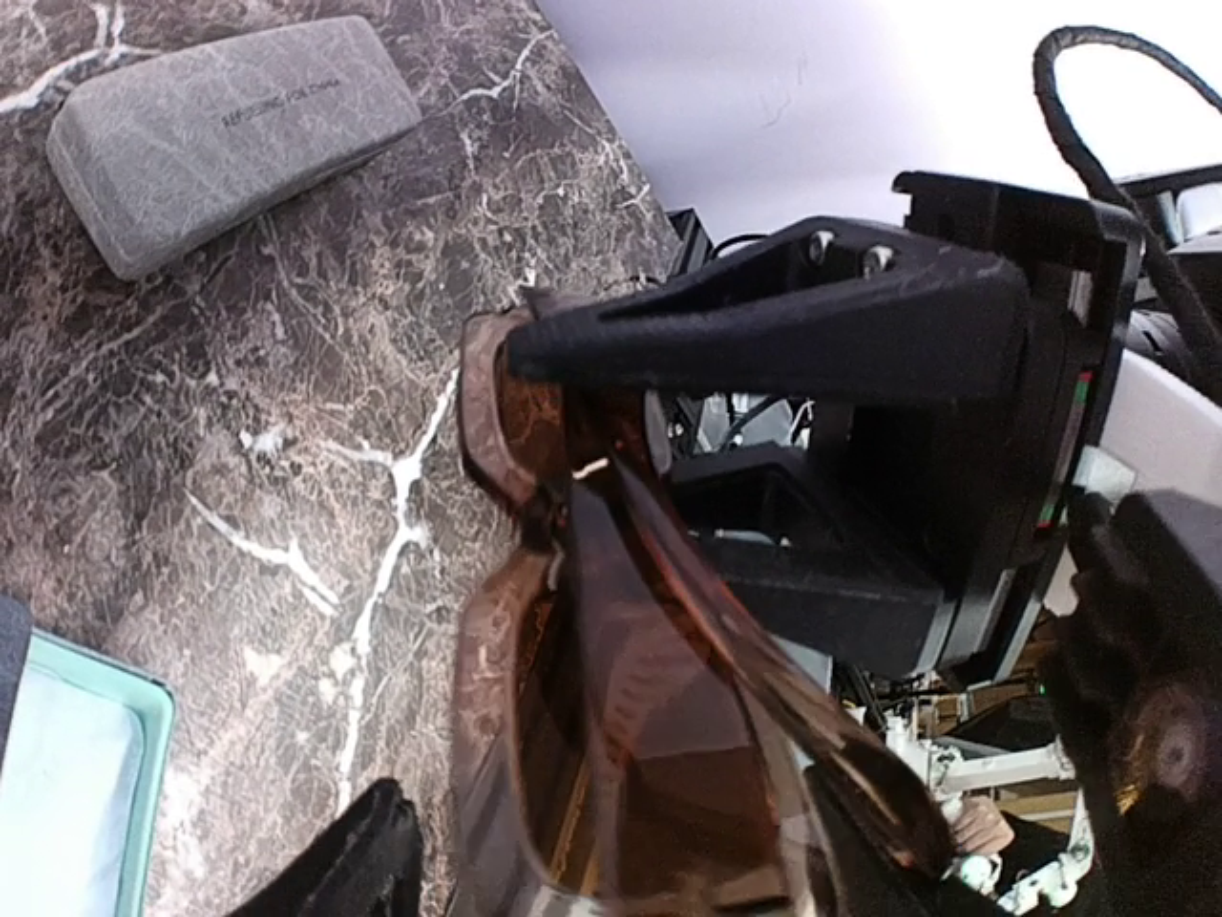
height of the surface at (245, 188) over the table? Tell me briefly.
Its height is 35 millimeters.
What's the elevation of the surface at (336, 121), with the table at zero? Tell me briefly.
Its height is 35 millimeters.
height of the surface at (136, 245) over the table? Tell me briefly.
Its height is 26 millimeters.
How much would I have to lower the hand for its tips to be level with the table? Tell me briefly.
The drop is 154 millimeters.
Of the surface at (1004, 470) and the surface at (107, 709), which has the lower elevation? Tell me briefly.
The surface at (107, 709) is lower.
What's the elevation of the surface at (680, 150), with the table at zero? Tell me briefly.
It's 26 millimeters up.
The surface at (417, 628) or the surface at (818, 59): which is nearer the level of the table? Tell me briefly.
It's the surface at (417, 628).
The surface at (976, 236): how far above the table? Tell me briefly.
It's 224 millimeters up.
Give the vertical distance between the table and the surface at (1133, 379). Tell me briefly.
Its height is 247 millimeters.
